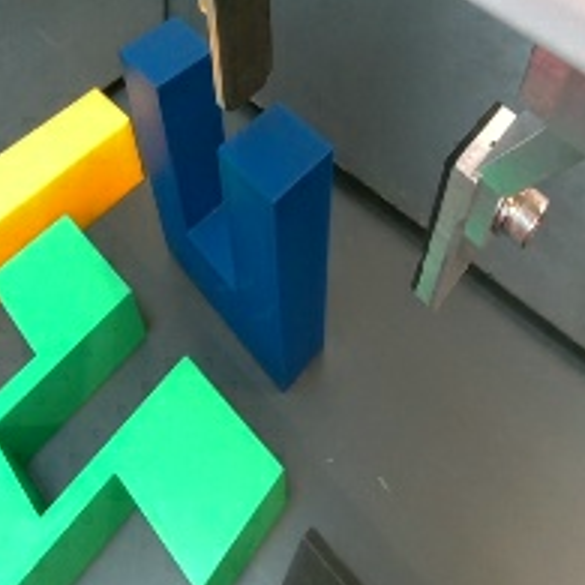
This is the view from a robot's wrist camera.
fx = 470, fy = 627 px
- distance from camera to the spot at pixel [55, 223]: 24.9 cm
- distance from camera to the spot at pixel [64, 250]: 24.1 cm
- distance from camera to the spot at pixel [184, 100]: 19.9 cm
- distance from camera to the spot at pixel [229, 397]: 23.5 cm
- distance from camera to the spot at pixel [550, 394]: 23.1 cm
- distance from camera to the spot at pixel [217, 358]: 24.5 cm
